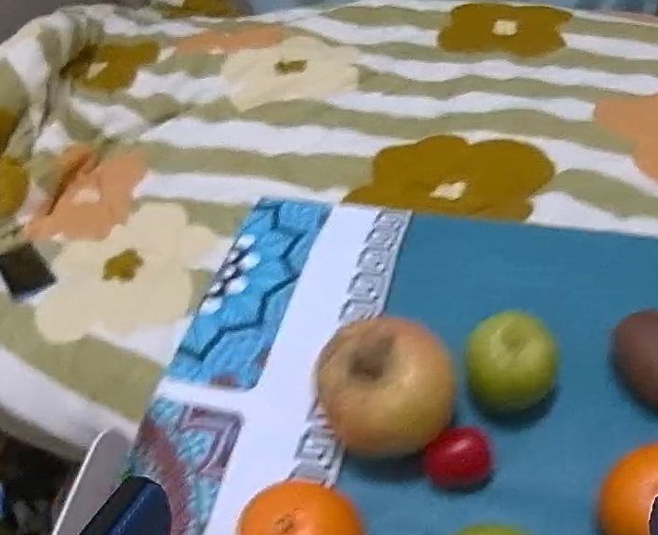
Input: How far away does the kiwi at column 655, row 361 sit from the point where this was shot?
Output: 10.7 inches
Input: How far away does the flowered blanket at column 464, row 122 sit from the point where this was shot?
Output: 33.7 inches
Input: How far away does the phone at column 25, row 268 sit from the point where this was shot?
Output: 31.1 inches
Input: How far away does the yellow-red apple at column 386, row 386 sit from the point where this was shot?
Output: 10.3 inches
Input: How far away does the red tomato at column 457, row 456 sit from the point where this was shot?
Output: 10.4 inches
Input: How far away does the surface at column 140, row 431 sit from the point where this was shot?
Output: 13.0 inches
